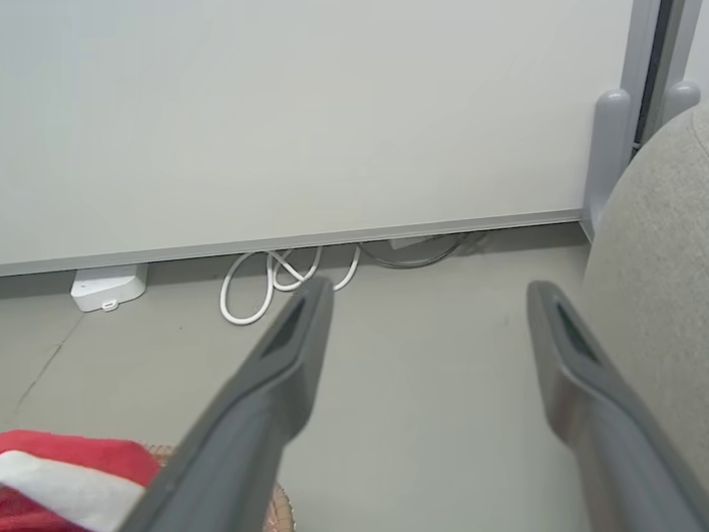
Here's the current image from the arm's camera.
nearer of the spot at (537, 219) and the spot at (688, 278) = the spot at (688, 278)
the spot at (701, 13) distance from viewpoint = 45.2 cm
the spot at (250, 242) camera distance = 69.7 cm
spatial distance the spot at (12, 222) to the spot at (250, 242) = 30.6 cm
the spot at (537, 219) distance from the spot at (640, 465) = 61.8 cm
the spot at (640, 465) compared to the spot at (141, 249), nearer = the spot at (640, 465)
depth of the spot at (12, 222) = 70.8 cm
the spot at (688, 278) ↔ the spot at (701, 13) distance = 40.6 cm
